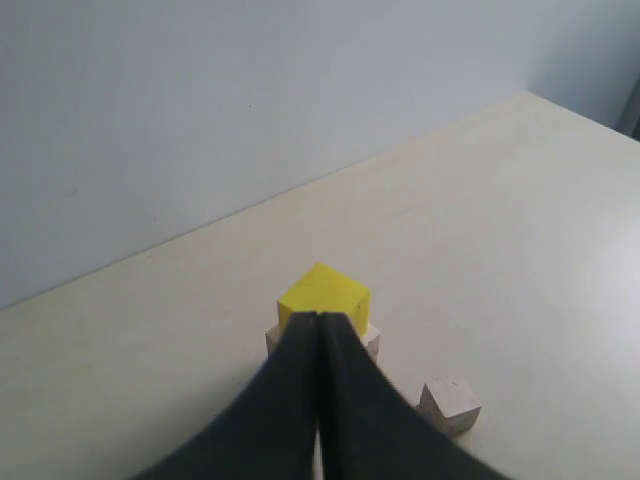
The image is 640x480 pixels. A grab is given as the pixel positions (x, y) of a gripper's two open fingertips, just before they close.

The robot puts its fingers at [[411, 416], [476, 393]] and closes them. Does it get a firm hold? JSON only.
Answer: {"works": true}

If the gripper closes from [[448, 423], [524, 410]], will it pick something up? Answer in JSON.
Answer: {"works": false, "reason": "finger_hits_object"}

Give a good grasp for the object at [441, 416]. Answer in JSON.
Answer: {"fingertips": [[425, 374], [471, 451]]}

